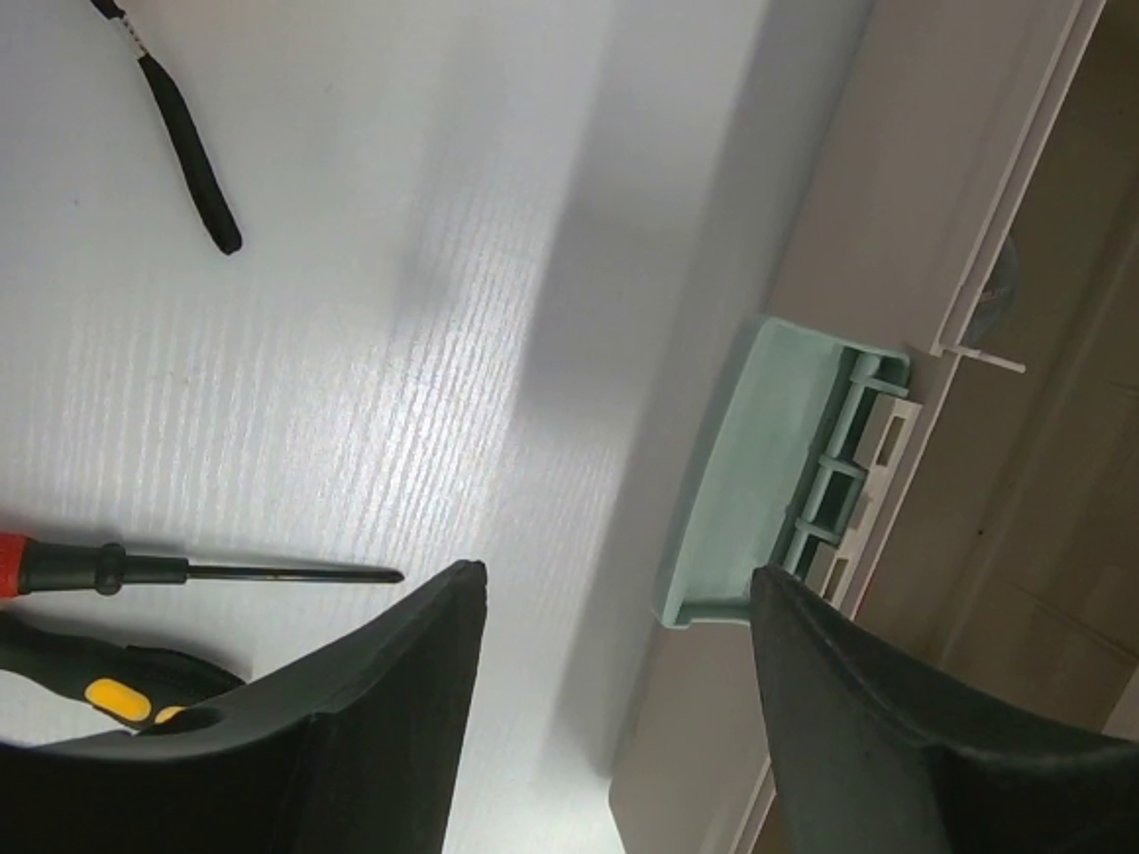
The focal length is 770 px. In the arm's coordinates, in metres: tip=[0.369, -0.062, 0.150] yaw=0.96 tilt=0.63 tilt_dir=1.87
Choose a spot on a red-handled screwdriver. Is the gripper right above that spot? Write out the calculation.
Red-handled screwdriver: pixel (32, 568)
Going straight down, the gripper lands at: (457, 394)
Gap right in the picture: about -0.131 m
Gap up in the picture: about -0.036 m
Picture right, in the arm's axes = (cos(yaw), sin(yaw)) = (cos(0.96), sin(0.96)) = (0.574, 0.819)
Picture up, in the arm's axes = (-sin(yaw), cos(yaw)) = (-0.819, 0.574)
Move = gap right * picture right + gap up * picture up = -0.131 * (0.574, 0.819) + (-0.036) * (-0.819, 0.574) = (-0.046, -0.128) m
New position = tip + move = (0.369, -0.062) + (-0.046, -0.128) = (0.323, -0.190) m
Length of the move = sqrt((-0.046)^2 + (-0.128)^2) = 0.136 m
Lined up (within 0.02 m)? 0.136 >= 0.02, so no
